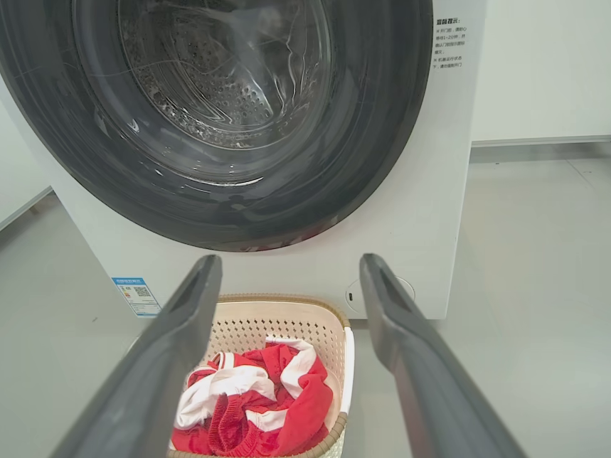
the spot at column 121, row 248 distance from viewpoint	59.2 cm.
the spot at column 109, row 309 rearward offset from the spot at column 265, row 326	25.6 cm.
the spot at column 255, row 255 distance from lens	55.9 cm.
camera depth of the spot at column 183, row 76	48.0 cm.
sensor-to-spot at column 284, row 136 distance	47.3 cm.
